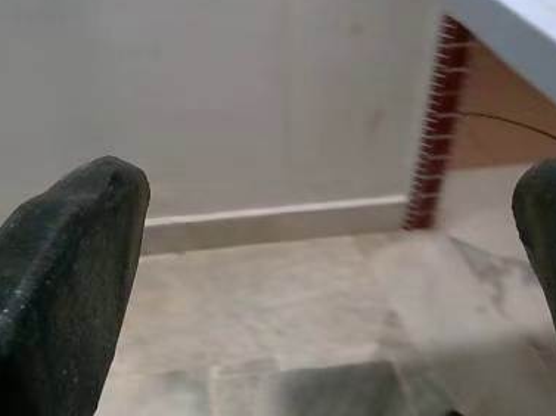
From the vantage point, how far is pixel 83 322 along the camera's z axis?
7.5 cm

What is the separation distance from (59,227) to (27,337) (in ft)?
0.050

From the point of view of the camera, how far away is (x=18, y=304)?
0.062 metres

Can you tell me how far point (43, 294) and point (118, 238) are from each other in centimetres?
2.4

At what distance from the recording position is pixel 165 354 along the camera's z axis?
3.486 ft

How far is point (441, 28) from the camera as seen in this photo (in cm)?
102.5

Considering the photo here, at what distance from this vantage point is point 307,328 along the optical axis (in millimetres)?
1106

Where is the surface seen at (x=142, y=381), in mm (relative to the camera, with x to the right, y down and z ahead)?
(-225, 285, 1027)

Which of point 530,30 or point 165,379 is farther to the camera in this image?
point 165,379

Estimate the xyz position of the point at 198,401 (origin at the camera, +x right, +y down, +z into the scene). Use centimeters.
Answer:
(-12.8, 31.0, 100.0)

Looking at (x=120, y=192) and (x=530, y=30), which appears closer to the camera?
(x=120, y=192)

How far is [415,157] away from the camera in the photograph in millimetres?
1204

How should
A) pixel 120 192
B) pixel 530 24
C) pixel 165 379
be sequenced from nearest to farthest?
pixel 120 192, pixel 530 24, pixel 165 379

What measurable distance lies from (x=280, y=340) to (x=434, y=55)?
22.89 inches

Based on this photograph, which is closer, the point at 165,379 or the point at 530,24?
the point at 530,24

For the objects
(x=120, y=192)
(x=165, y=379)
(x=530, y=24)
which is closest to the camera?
(x=120, y=192)

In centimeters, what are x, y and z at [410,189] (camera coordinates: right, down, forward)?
(27.5, -4.1, 124.3)

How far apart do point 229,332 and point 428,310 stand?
371 millimetres

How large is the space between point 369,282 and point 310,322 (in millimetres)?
155

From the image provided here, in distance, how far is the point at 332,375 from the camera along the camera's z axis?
1035mm

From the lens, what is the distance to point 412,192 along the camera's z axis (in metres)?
1.240

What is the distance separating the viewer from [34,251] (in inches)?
2.69
